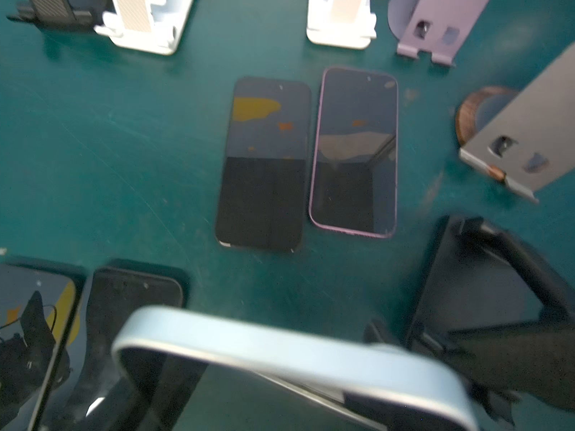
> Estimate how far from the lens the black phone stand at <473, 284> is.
around 0.21 meters
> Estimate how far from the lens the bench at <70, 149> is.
around 0.19 meters
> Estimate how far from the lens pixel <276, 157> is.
around 0.21 meters
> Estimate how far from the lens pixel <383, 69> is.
around 0.25 meters
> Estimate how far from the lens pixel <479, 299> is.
around 0.21 meters
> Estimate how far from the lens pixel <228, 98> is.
around 0.22 meters
